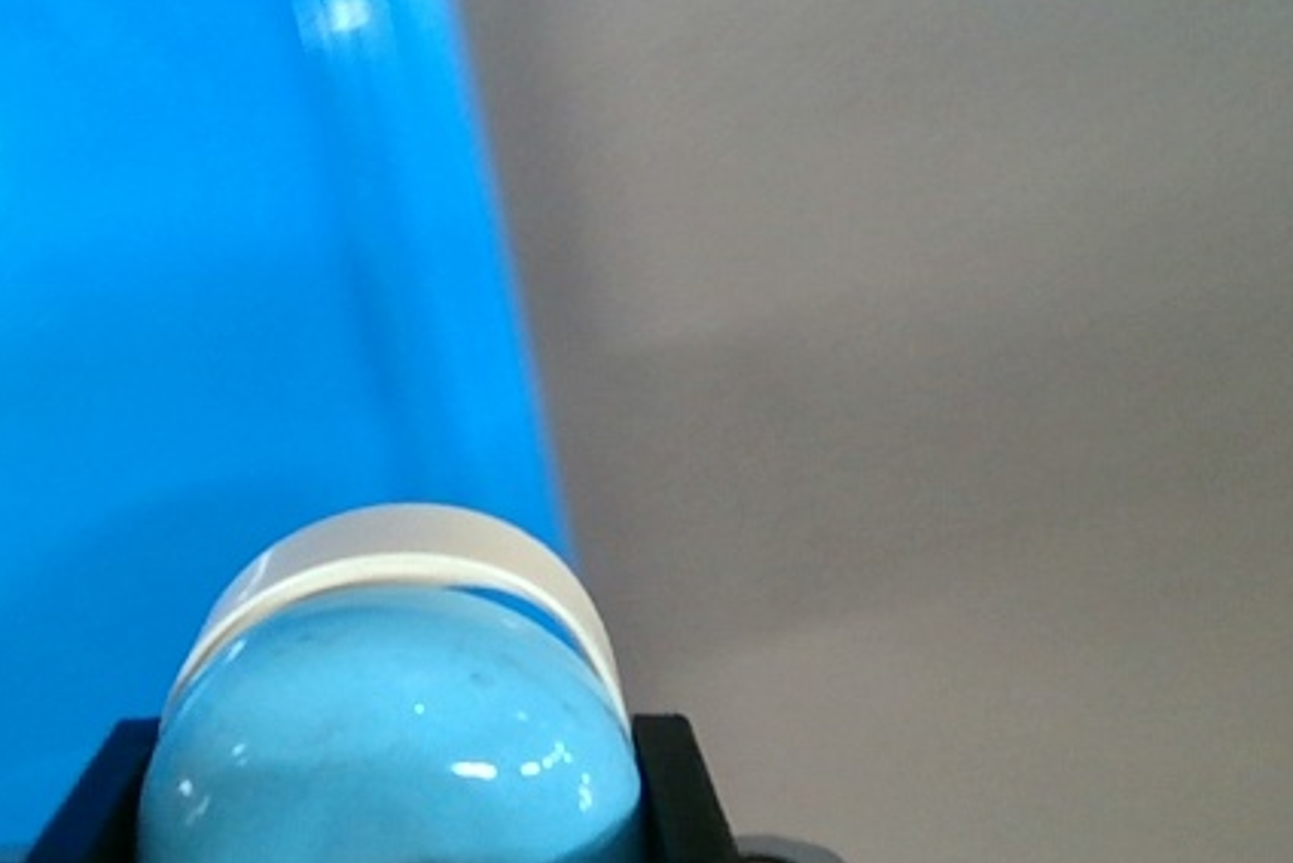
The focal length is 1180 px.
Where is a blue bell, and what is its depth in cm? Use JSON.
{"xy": [394, 809], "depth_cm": 11.6}
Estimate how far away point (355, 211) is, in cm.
22.2
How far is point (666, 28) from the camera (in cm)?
22.4
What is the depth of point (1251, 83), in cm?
23.0
